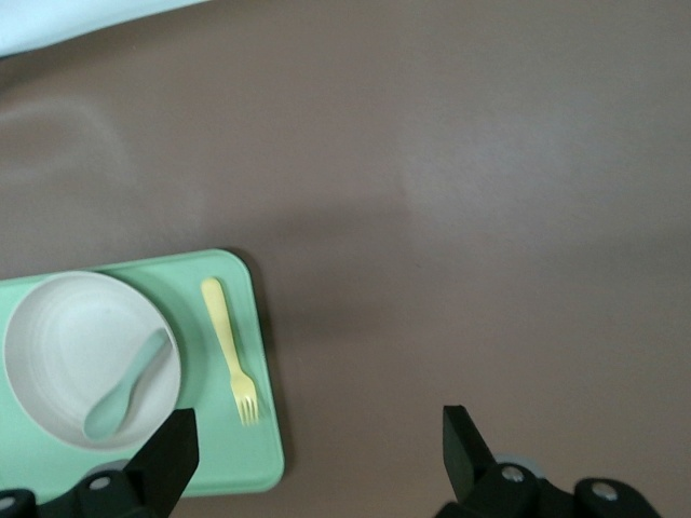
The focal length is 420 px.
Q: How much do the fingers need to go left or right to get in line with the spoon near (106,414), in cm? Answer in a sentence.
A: The left-right offset of the spoon near (106,414) with respect to the end effector is 25.8 cm to the left.
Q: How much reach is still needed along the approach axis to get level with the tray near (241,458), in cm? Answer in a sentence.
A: The gripper's remaining advance to be level with the tray near (241,458) is 27.3 cm.
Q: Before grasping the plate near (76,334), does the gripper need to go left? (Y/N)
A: Y
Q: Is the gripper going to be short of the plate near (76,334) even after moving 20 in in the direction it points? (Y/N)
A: N
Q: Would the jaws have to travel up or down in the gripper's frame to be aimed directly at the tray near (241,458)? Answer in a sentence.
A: For pointing at the tray near (241,458), the required vertical shift in the tool frame is down.
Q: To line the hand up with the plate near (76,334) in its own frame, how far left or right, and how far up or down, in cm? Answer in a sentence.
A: To line the gripper up with the plate near (76,334) in its own frame, it should move 28.4 cm to the left and 5.4 cm down.
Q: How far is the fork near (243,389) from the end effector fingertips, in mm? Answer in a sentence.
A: The Euclidean distance from the gripper fingertips to the fork near (243,389) is 305 mm.
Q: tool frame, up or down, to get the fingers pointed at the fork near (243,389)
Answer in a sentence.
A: In the gripper's own frame, the vertical direction toward the fork near (243,389) is down.
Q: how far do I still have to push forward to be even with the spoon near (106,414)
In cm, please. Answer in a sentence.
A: The spoon near (106,414) lies ahead of the gripper tips, along the gripper axis, by 28.8 cm.
